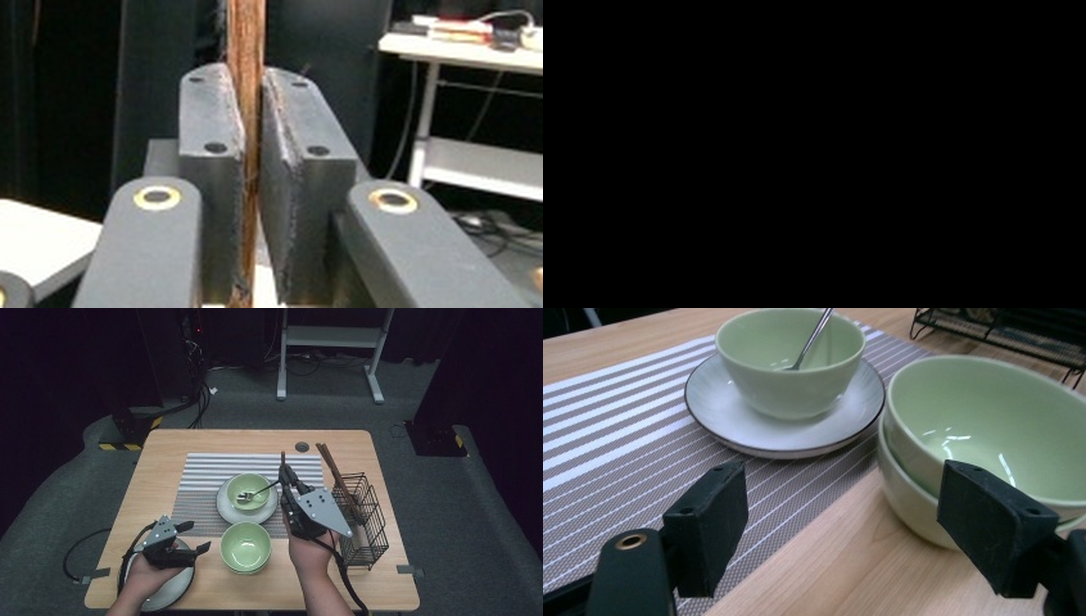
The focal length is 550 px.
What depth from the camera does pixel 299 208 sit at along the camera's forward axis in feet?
0.267

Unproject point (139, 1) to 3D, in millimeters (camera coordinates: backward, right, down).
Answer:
(-1520, -379, -441)

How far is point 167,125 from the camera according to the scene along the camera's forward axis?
1635mm

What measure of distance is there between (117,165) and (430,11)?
1.123 m

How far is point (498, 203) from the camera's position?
2201mm

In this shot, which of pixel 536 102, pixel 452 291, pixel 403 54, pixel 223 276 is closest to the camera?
pixel 452 291

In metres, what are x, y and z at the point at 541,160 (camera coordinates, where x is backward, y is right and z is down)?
(-1.785, 0.806, 0.012)

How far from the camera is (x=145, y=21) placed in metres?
1.549

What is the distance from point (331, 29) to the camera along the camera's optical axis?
174.4 cm

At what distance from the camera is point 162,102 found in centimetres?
161.8

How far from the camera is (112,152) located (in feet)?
4.943

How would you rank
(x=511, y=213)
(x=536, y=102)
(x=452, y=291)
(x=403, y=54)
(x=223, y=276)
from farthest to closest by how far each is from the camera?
(x=511, y=213) > (x=536, y=102) > (x=403, y=54) > (x=223, y=276) > (x=452, y=291)

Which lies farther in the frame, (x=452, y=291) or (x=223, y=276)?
(x=223, y=276)

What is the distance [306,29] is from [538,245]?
1089 millimetres

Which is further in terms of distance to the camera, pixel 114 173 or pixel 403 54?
pixel 114 173

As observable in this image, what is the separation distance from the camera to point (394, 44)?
1.466m

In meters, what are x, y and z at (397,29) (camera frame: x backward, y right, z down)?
(-1.613, 0.359, -0.363)

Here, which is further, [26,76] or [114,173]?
[114,173]

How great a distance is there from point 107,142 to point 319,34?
0.770 m

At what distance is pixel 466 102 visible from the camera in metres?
1.937

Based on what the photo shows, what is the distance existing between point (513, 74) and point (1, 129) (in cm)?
156.3

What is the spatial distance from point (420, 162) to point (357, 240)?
6.065ft

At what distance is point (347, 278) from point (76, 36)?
4.805 feet
